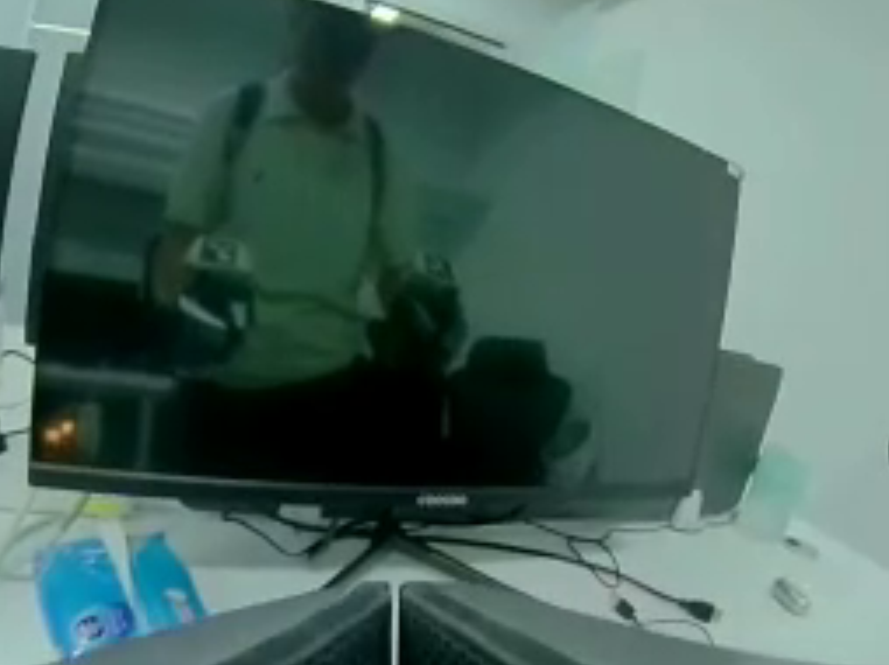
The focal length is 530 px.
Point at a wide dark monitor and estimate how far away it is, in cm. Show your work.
Pixel: (484, 271)
Endpoints: (356, 509), (412, 29)
Size in pixels = √((412 - 356)² + (509 - 29)²) = 483 px
Physical size ≈ 36.1 cm
Distance from the camera = focal length × physical size / size in pixels = 530 × 36.1 / 483 = 39.6 cm
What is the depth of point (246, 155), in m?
0.333
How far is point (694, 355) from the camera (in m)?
0.491
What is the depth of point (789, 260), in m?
1.453
